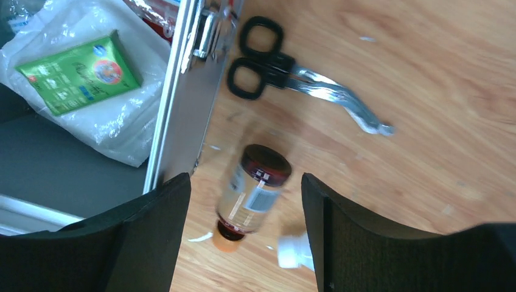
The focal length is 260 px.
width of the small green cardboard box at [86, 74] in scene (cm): 3.3
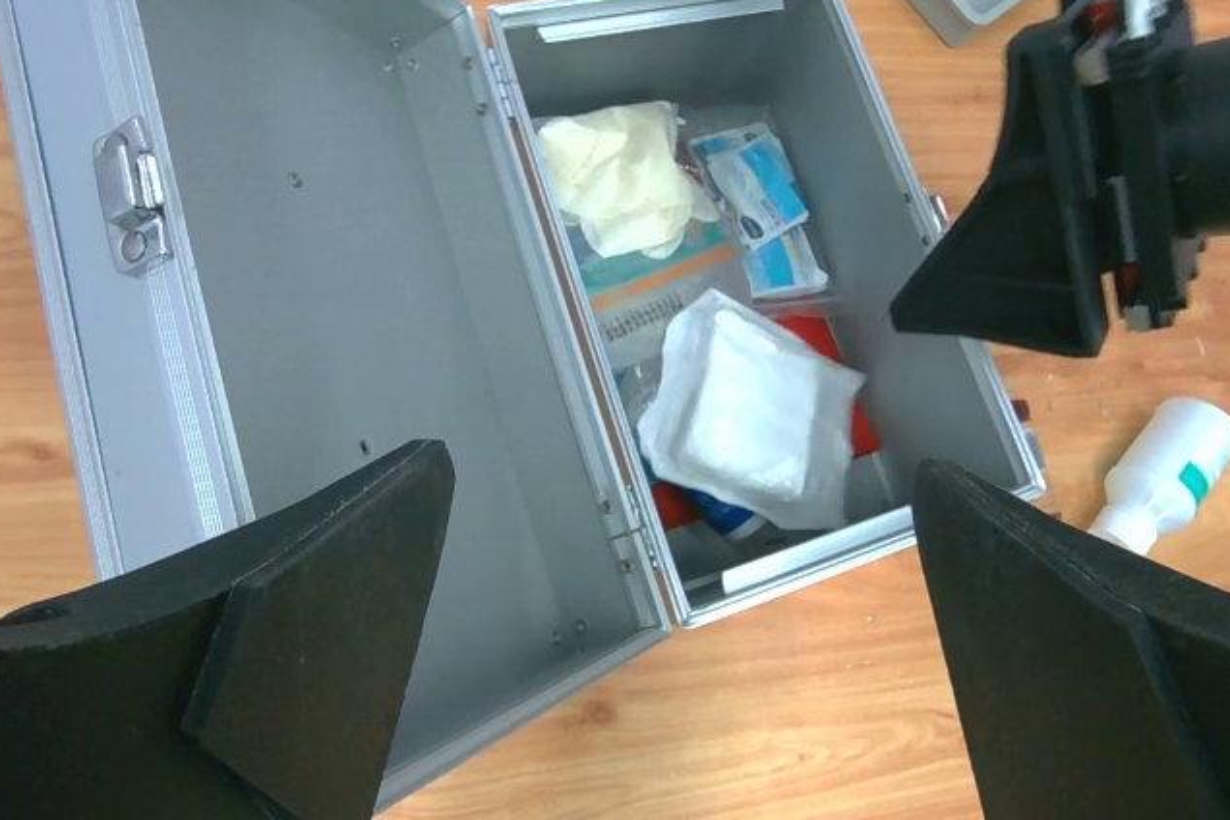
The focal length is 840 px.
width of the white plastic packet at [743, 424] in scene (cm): 9.9
